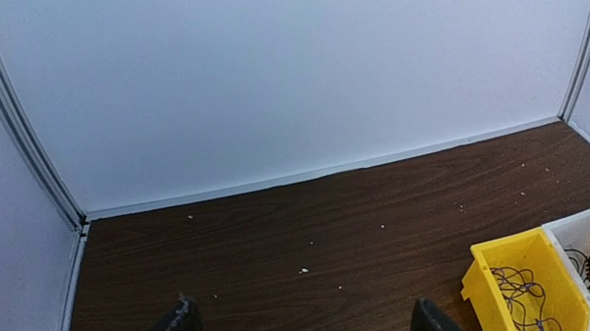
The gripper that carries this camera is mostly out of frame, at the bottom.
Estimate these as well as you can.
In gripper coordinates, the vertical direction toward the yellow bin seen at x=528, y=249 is down.
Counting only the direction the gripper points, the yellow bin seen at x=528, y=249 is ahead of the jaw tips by 8.5 in.
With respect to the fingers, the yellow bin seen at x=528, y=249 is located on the right.
